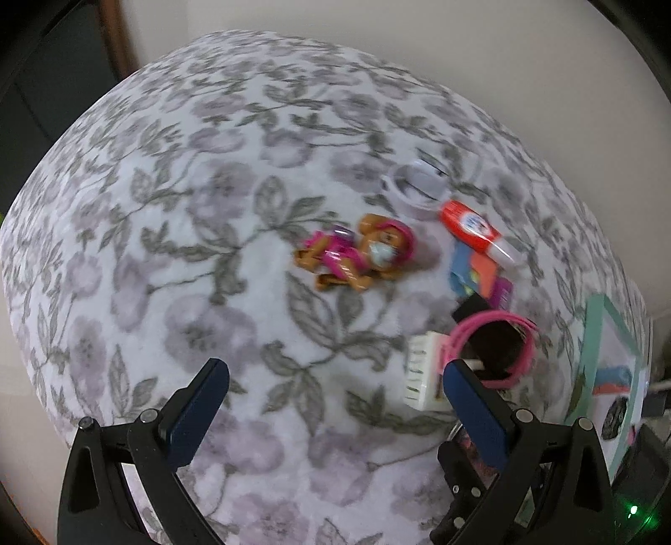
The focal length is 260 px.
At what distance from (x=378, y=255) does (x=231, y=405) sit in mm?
143

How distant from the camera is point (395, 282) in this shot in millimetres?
193

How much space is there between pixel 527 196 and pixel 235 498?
1.394 feet

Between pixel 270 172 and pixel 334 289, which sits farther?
pixel 270 172

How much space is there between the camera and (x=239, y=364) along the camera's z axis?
0.162 m

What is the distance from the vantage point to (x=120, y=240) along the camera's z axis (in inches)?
6.87

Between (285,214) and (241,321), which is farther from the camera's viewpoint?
(285,214)

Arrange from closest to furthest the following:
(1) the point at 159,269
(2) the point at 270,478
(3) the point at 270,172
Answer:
(2) the point at 270,478
(1) the point at 159,269
(3) the point at 270,172

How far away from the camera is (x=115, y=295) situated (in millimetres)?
161

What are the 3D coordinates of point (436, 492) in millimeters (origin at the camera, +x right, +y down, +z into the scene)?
(83, 166, 148)

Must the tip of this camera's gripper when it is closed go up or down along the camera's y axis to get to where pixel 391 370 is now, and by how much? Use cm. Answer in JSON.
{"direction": "down", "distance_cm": 2.4}

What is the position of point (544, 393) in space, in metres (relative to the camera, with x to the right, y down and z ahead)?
(0.214, 0.107, 0.181)

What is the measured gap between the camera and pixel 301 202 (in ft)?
0.667

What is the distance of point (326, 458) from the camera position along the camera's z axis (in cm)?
15.1

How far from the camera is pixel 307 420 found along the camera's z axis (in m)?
0.157

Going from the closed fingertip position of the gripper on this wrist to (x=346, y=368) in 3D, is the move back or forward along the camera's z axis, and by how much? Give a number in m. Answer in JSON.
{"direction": "forward", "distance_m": 0.040}

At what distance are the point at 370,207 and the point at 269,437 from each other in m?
0.196

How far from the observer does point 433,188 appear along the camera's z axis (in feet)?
0.683

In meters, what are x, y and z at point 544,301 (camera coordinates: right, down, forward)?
(0.226, 0.015, 0.209)

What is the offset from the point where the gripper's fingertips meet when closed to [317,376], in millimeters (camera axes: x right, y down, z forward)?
(-11, 25, 37)

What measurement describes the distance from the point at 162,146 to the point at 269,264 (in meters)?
0.204

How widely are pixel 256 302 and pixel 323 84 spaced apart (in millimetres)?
300

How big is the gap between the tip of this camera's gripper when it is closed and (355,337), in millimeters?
50

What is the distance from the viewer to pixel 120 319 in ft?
0.513

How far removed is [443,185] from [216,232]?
194mm

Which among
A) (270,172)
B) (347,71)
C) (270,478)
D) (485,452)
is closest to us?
(485,452)
